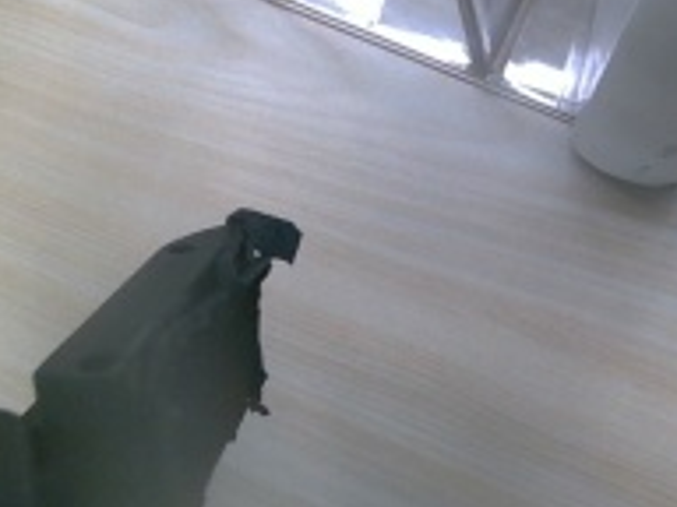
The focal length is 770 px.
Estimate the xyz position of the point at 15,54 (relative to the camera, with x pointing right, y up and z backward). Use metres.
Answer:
(-0.108, 0.068, -0.278)

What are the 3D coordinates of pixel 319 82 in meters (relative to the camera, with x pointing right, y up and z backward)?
(-0.005, 0.055, -0.247)

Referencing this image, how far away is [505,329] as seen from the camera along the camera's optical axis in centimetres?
23.0

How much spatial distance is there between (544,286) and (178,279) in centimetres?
16.3

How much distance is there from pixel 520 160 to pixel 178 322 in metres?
0.17

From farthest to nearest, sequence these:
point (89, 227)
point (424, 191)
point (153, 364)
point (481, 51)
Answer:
point (89, 227), point (424, 191), point (481, 51), point (153, 364)

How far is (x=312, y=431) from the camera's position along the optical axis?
246 millimetres

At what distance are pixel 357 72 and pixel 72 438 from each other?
19.0cm

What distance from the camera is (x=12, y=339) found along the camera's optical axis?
276 mm

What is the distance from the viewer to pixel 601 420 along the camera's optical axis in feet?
0.73

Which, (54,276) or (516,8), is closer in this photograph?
(516,8)

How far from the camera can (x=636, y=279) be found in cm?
21.9

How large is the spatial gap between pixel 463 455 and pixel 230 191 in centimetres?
11.1

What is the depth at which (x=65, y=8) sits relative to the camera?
27.3 centimetres

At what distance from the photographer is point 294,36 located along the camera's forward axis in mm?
250

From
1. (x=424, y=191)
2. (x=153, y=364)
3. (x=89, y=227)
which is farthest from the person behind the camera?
(x=89, y=227)

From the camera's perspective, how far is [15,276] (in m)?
0.28

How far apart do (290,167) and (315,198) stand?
0.52 inches

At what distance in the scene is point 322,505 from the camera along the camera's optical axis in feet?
0.81

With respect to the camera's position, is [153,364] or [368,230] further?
[368,230]

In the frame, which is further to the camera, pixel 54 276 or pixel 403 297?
pixel 54 276

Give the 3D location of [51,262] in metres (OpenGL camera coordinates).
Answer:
(-0.094, -0.003, -0.272)

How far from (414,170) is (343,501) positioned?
105 mm
